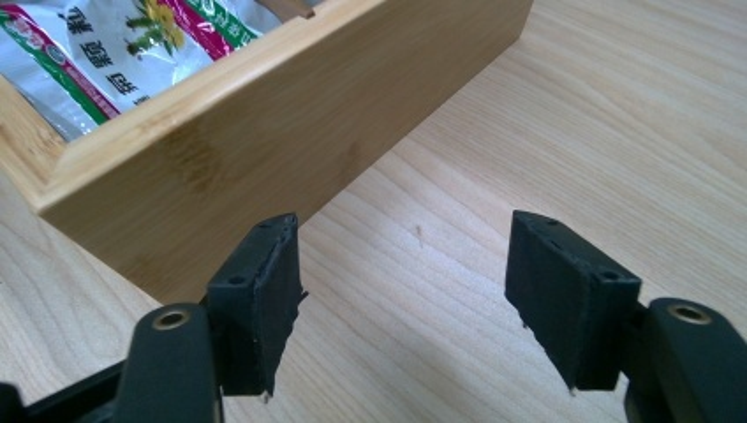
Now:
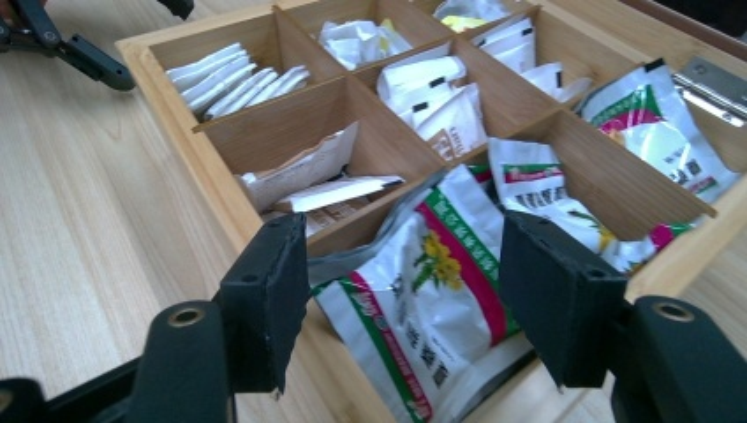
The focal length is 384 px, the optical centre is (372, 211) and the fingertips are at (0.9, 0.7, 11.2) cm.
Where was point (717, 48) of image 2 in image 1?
out of view
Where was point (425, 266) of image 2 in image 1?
[149, 32]
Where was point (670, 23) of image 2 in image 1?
out of view
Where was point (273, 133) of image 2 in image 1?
out of view
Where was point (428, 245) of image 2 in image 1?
[150, 9]
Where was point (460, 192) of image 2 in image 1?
out of view
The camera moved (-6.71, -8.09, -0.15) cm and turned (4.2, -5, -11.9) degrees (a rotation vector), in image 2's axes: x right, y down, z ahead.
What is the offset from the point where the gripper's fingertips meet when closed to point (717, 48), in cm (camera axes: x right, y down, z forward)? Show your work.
Same point in image 1: out of view, so can't triangulate
Depth ≈ 18.8 cm
Right of the camera = (x - centre x) × depth / focal length = (717 - 372) × 18.8 / 384 = 16.9 cm
Down from the camera = (y - centre y) × depth / focal length = (48 - 211) × 18.8 / 384 = -8.0 cm
Offset = (right, down, depth) - fingertips = (16.9, -8.0, 18.8) - (0.9, 0.7, 11.2) = (16.0, -8.7, 7.6) cm
Would closing now pinch that exact spot? no
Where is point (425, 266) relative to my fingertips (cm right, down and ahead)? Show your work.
Same point in image 1: (149, 32)
Lens distortion: small
Without the rotation = (149, 32) rotated by (-4.2, 5, 11.9) degrees = (233, 36)
Disparity in y = 36 - 266 = -230 px
Pixels from centre = 36 - 211 = -175 px
Depth = (focal length × move down - pixels from centre × move ahead) / disparity = (384 × (-8.09) - (-175) × (-0.15)) / (-230) = (-3106.56 - 26.25) / (-230) = -3132.81 / (-230) = 13.6 cm
Right of the camera = (x - centre x) × depth / focal length = (425 - 372) × 13.6 / 384 = 1.9 cm
Down from the camera = (y - centre y) × depth / focal length = (266 - 211) × 13.6 / 384 = 1.9 cm
Offset = (right, down, depth) - fingertips = (1.9, 1.9, 13.6) - (0.9, 0.7, 11.2) = (1.0, 1.2, 2.4) cm
Would closing now pinch that exact spot? no
